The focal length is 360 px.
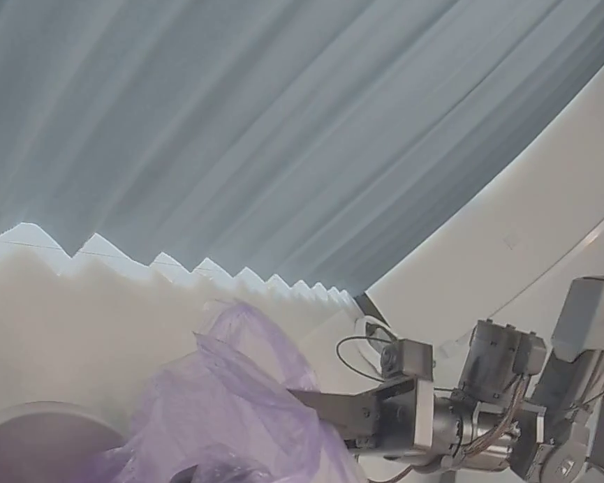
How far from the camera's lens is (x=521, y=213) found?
1.95 metres

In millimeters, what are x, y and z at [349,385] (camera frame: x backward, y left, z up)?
(-1369, -201, -551)

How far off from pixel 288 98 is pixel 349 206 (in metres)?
0.58

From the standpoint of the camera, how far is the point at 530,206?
194.1cm

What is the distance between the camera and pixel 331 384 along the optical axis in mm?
1267

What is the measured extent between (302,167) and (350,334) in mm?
1079

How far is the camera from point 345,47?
28.37 inches

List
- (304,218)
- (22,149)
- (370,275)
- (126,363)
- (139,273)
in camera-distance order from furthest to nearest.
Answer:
(370,275) > (304,218) > (139,273) > (126,363) > (22,149)

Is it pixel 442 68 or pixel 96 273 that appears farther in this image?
pixel 442 68

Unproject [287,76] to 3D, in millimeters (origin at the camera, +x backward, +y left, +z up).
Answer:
(-719, 19, 334)

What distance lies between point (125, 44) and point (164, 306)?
0.60 metres

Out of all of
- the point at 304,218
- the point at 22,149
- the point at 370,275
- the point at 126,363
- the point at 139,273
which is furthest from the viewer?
the point at 370,275

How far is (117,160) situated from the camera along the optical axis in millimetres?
614

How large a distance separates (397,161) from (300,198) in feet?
1.27

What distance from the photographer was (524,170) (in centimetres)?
195.6

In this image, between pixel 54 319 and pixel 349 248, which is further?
pixel 349 248

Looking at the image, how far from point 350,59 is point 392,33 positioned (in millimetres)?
122

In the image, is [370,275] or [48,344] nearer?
[48,344]

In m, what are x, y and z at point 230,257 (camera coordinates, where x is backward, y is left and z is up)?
(-1.110, 0.220, -0.049)

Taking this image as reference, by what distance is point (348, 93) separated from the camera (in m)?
0.84

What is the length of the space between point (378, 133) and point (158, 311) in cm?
78.1

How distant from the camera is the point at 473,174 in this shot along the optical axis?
176.3cm

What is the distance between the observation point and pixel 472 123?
1326 mm
